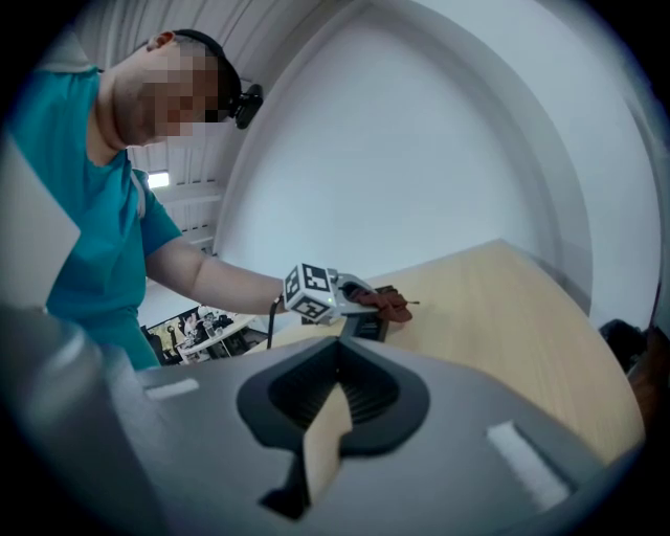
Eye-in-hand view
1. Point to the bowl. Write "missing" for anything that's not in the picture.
missing
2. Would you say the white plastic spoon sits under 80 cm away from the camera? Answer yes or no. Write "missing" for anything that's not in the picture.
missing
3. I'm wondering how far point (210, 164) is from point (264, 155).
126.9 cm.
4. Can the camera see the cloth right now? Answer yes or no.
Yes.
